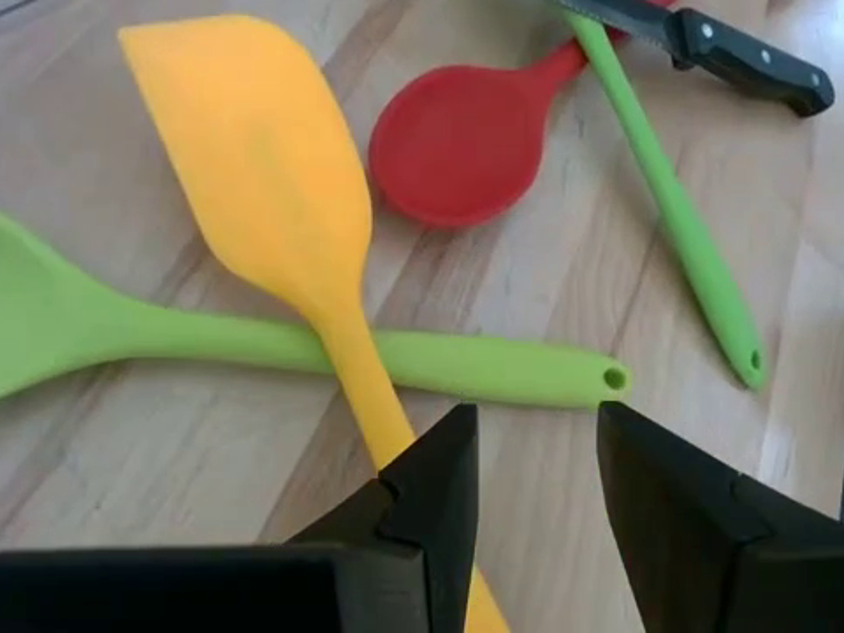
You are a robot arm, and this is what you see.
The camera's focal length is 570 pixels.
Does the knife @ (749, 64) come before or after the image centre in a left-to-right scan? Answer: After
Going to the yellow spatula @ (275, 194) after the knife @ (749, 64), would the gripper head right or left? Answer: Left
Which way should the yellow spatula @ (275, 194) slide to get farther from the centre of the photo, left or right? Answer: Left
